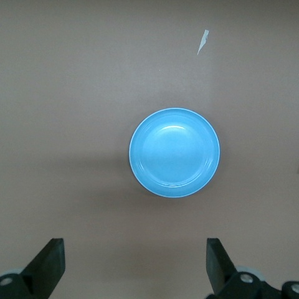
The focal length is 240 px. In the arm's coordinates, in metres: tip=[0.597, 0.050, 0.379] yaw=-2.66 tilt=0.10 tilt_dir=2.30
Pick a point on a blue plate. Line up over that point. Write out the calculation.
Blue plate: at (174, 152)
Going straight down, the gripper lands at: (142, 150)
Offset right in the picture ≈ 0.071 m
Offset up in the picture ≈ -0.009 m
Picture right, in the arm's axes = (cos(yaw), sin(yaw)) = (cos(-2.66), sin(-2.66)) = (-0.886, -0.463)
Picture up, in the arm's axes = (-sin(yaw), cos(yaw)) = (0.463, -0.886)
Move = offset right * picture right + offset up * picture up = 0.071 * (-0.886, -0.463) + (-0.009) * (0.463, -0.886) = (-0.067, -0.025) m
Goal = tip + move = (0.597, 0.050) + (-0.067, -0.025) = (0.530, 0.025) m
Length of the move = sqrt((-0.067)^2 + (-0.025)^2) = 0.072 m
Lined up before the move (within 0.02 m)? 0.072 >= 0.02, so no
